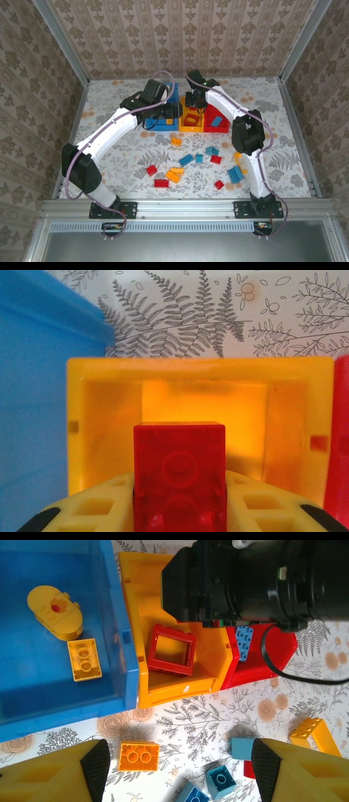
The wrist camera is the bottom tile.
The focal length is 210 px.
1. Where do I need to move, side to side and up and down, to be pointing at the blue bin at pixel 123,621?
Aiming the tool tip at the blue bin at pixel 123,621 without moving forward requires 50 mm to the left and 28 mm up.
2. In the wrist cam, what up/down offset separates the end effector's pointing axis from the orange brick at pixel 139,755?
According to the wrist camera, the orange brick at pixel 139,755 sits relative to the claw's center line at 134 mm down.
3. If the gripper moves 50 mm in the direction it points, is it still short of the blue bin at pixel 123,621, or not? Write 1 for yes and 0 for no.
1
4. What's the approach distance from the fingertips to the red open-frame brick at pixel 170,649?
For the fingertips to be even with the red open-frame brick at pixel 170,649, the arm must advance 233 mm.
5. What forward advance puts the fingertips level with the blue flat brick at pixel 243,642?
The fingertips would come level with the blue flat brick at pixel 243,642 after a forward move of 268 mm.
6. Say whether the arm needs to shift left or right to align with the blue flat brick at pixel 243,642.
From the hand's current position, the blue flat brick at pixel 243,642 is to the right.
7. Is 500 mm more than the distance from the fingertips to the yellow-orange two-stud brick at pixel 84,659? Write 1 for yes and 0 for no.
1
